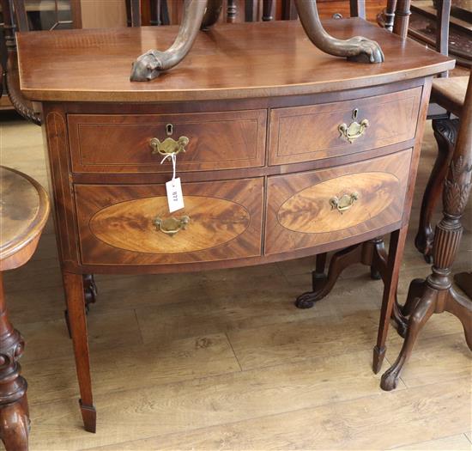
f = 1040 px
Before I do anything, I need to know how wide the paper price tag is. (in metres)
0.03
Give your best guess for how wide the ball and claw foot near column 366, row 51 is. (in metres)
0.06
Length of the mahogany sideboard near column 238, row 155 (metres)?
0.84
How long is the brass handle pull ring near column 172, row 224 in actual size (metres)?
0.08
What's the physical length of the paper price tag (metres)?
0.07
What's the distance from my viewpoint to the mahogany sideboard near column 238, row 155 (metres)?
2.31
